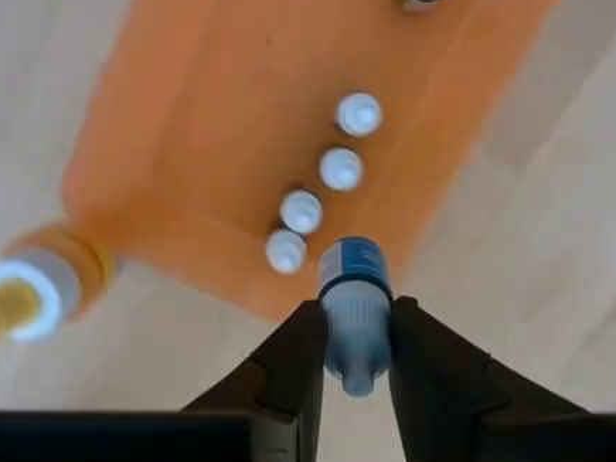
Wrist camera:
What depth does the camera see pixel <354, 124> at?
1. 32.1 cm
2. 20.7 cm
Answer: 2. 20.7 cm
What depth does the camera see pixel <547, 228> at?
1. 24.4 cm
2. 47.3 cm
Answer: 1. 24.4 cm
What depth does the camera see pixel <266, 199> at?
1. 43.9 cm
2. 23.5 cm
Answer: 2. 23.5 cm
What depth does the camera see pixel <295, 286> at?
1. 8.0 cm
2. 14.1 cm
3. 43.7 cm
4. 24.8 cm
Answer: 4. 24.8 cm
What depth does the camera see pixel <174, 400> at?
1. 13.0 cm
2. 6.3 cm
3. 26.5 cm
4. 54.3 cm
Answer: 3. 26.5 cm
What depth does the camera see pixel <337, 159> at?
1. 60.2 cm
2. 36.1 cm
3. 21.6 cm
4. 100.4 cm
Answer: 3. 21.6 cm
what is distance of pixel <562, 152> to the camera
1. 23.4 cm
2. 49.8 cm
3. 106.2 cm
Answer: 1. 23.4 cm
